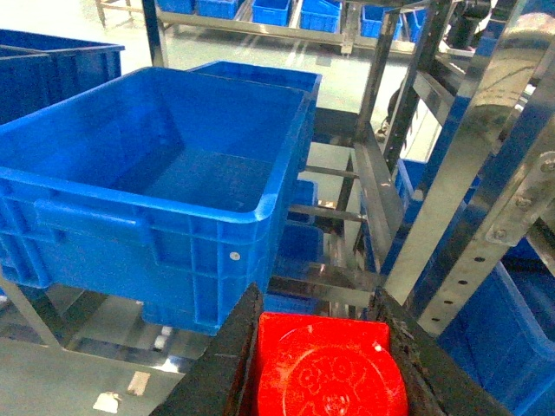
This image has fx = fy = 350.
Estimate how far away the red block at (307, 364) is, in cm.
7.7
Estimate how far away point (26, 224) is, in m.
0.341
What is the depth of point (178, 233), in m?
0.308
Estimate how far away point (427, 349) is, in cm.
7.2
